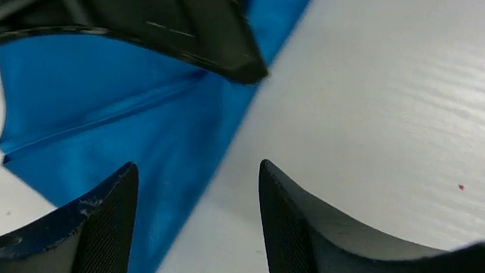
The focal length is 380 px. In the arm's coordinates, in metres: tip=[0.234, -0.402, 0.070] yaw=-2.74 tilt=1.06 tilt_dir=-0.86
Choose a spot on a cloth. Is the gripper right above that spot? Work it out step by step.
Cloth: at (94, 104)
Going straight down, the gripper lands at: (252, 166)
Offset right in the image ≈ -0.109 m
Offset up in the image ≈ 0.040 m
Image right, in the arm's axes = (cos(yaw), sin(yaw)) = (cos(-2.74), sin(-2.74)) = (-0.920, -0.391)
Image up, in the arm's axes = (-sin(yaw), cos(yaw)) = (0.391, -0.920)
Move = offset right × image right + offset up × image up = -0.109 × (-0.920, -0.391) + 0.040 × (0.391, -0.920) = (0.116, 0.006) m
Target = tip + move = (0.234, -0.402) + (0.116, 0.006) = (0.350, -0.396) m
Length of the move = √(0.116² + 0.006²) = 0.116 m
Lined up (within 0.02 m)? 0.116 ≥ 0.02, so no
